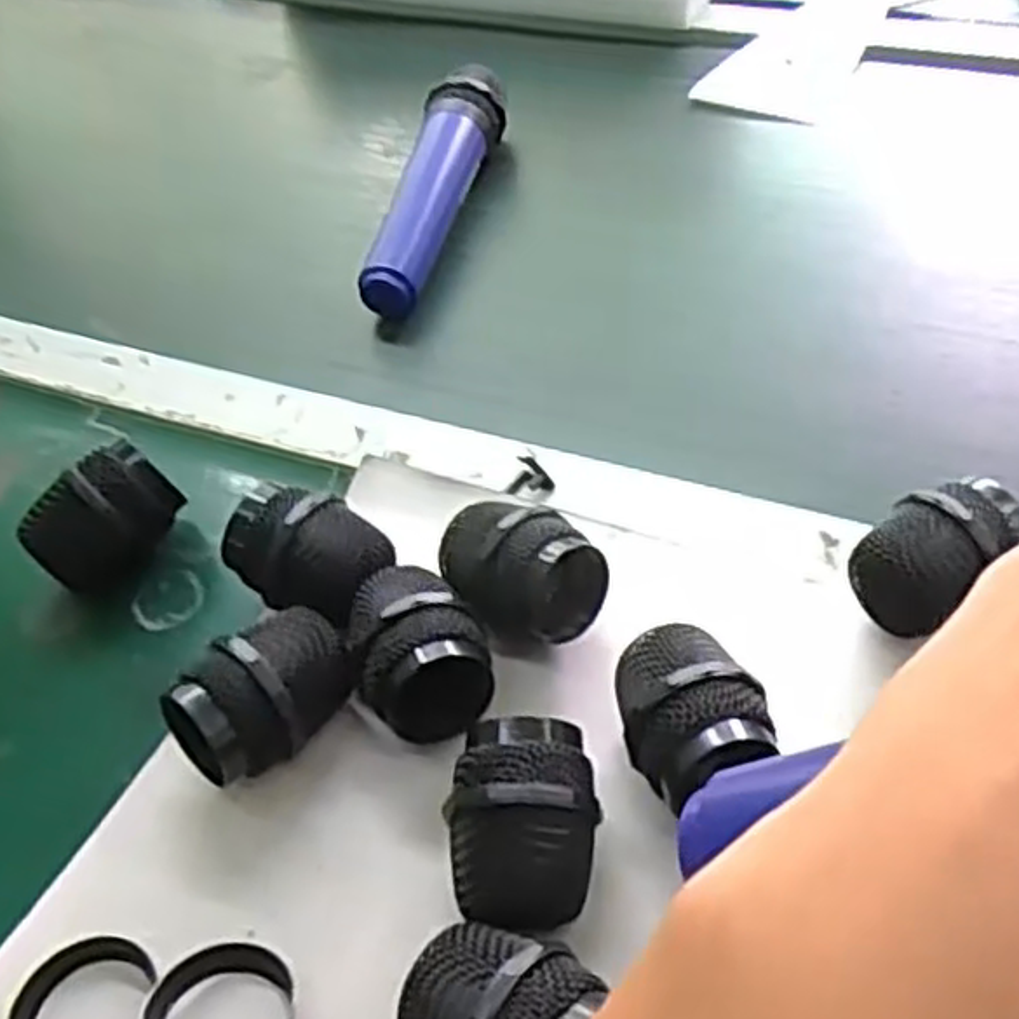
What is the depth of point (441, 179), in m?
0.620
